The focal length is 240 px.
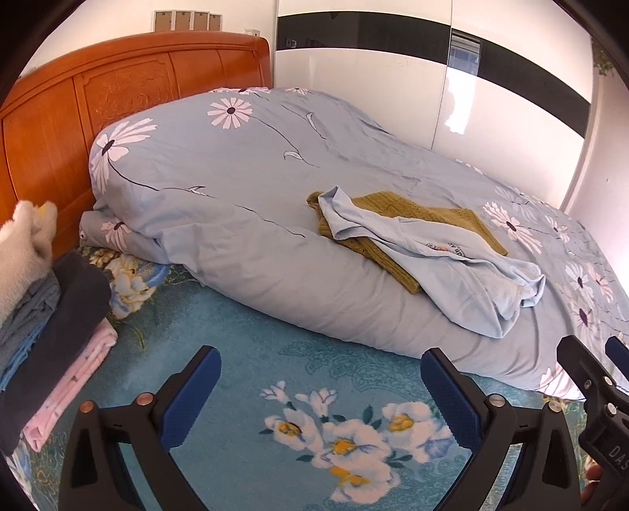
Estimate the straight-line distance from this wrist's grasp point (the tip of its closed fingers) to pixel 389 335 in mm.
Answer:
183

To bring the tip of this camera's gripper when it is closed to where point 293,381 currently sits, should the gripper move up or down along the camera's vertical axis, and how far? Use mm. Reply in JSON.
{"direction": "down", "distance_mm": 97}

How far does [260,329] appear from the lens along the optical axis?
32.7cm

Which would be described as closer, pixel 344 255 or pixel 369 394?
pixel 369 394

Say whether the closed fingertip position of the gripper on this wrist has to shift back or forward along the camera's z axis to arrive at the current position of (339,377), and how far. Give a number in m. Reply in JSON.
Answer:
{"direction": "forward", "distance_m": 0.152}

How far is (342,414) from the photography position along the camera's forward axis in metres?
0.25

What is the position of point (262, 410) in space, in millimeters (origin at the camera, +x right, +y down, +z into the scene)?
(-65, 160, 249)

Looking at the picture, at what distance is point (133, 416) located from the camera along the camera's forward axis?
0.168 feet

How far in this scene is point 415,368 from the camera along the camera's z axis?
28.9 centimetres

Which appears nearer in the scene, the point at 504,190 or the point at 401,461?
the point at 401,461

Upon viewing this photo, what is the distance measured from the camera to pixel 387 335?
0.29 m

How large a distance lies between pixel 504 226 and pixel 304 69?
141.3 centimetres

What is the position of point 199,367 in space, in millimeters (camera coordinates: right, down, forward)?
(-49, 38, 86)

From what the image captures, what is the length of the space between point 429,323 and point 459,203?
0.48 meters

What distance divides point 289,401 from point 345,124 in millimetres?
1018

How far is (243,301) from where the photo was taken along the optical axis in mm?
328

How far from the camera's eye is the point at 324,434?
0.23 meters

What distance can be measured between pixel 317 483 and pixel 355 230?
1.153ft

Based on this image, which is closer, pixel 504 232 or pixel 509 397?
pixel 509 397

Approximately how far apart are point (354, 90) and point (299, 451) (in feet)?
5.16

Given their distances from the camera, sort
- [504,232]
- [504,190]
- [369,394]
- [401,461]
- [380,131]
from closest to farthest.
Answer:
[401,461] → [369,394] → [504,232] → [504,190] → [380,131]

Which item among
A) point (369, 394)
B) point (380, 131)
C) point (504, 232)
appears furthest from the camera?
point (380, 131)

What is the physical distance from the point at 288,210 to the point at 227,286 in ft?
0.65

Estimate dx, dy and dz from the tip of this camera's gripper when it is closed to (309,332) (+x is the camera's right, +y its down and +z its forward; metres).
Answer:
(-0.011, 0.045, 0.197)

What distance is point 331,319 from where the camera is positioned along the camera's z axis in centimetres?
29.9

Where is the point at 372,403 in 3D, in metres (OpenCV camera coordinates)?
(0.066, 0.154, 0.258)

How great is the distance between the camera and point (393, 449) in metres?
0.21
